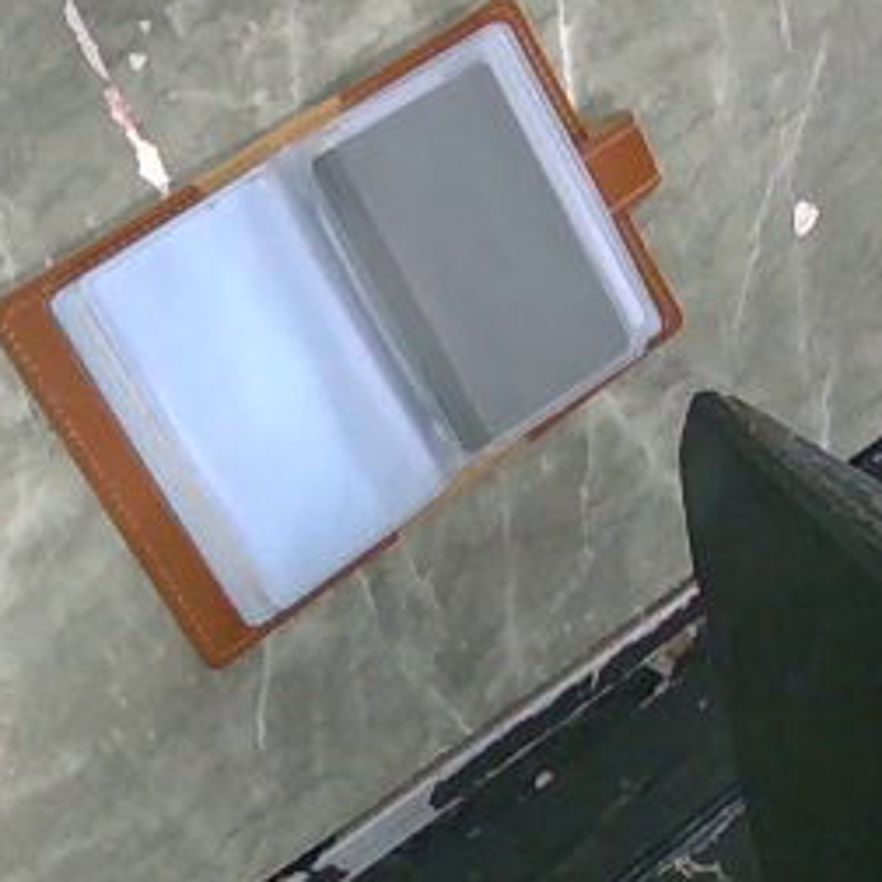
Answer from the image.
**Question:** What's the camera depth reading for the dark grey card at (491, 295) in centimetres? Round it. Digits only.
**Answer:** 35

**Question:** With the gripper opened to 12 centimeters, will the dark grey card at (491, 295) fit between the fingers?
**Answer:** Yep

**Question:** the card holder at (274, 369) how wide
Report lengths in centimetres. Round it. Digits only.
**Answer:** 10

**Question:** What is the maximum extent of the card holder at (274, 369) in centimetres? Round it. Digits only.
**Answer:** 17

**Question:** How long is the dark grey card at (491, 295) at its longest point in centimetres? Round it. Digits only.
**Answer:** 8

